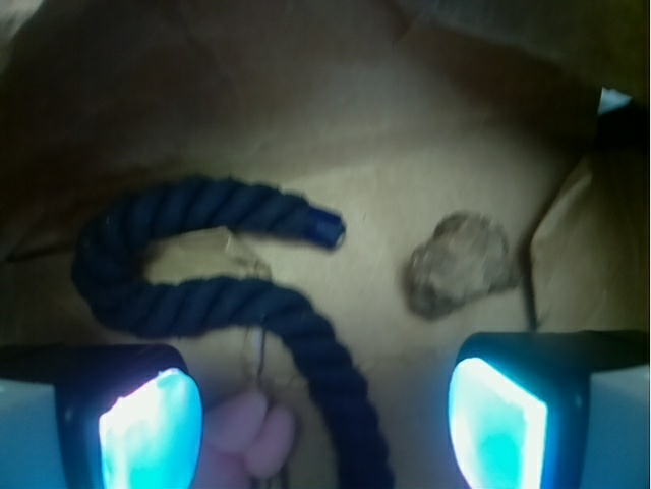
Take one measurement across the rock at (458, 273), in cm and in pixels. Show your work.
Physical size ~ 2.8 cm
Opposite edges: (438, 223), (470, 302)
Size in pixels = sqrt((470 - 438)**2 + (302 - 223)**2) = 85 px
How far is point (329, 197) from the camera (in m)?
0.13
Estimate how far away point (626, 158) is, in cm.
11.7
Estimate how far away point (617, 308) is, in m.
0.12
